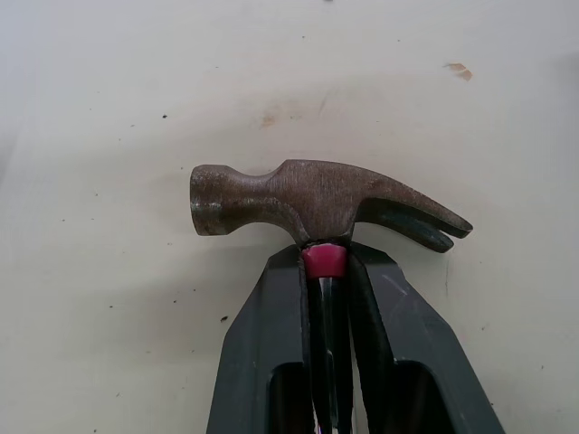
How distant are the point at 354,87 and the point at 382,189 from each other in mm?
67

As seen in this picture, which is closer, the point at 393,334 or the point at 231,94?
the point at 393,334

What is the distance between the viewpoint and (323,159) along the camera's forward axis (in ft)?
0.421

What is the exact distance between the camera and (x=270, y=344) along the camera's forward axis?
0.206 feet

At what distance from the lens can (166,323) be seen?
0.332 ft

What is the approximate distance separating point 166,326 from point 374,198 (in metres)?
0.068

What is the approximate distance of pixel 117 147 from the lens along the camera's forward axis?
13.4cm

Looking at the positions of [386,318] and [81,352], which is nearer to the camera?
[386,318]

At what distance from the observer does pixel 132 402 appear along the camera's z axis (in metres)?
0.090

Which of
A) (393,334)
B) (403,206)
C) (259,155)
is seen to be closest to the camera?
(393,334)

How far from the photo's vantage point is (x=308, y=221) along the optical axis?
9.2 centimetres

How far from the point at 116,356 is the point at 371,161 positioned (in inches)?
3.94

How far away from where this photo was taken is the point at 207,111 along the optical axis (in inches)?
5.58

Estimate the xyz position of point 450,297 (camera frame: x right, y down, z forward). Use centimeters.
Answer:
(4.6, 2.4, 10.4)

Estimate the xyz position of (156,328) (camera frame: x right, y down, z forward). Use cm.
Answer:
(-3.9, 3.1, 10.0)

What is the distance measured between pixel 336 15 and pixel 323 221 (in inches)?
4.73

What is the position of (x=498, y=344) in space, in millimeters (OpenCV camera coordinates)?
(55, 34, 96)

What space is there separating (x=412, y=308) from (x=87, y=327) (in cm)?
9.0

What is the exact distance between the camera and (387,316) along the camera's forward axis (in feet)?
0.218

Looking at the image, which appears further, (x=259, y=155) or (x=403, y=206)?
(x=259, y=155)

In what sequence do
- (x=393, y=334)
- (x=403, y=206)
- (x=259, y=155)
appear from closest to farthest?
(x=393, y=334) < (x=403, y=206) < (x=259, y=155)

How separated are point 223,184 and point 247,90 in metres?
0.067

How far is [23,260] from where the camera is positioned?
0.114 metres
